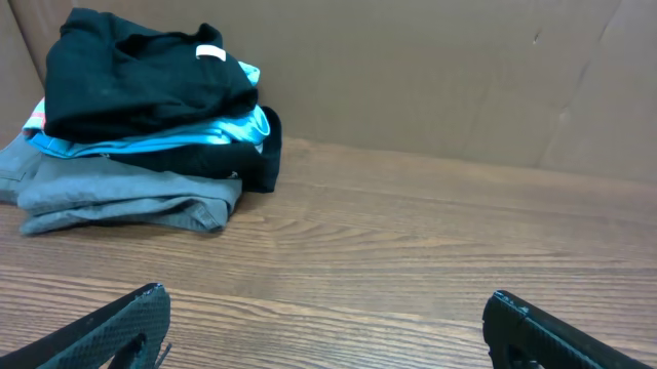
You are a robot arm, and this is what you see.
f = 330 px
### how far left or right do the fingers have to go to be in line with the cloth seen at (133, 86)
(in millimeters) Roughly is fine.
Maybe 198mm left.

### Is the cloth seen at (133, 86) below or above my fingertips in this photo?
The cloth seen at (133, 86) appears above the fingertips in the photo.

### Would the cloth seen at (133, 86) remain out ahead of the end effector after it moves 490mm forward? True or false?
false

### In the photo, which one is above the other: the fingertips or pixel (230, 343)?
In the photo, the fingertips are above pixel (230, 343).

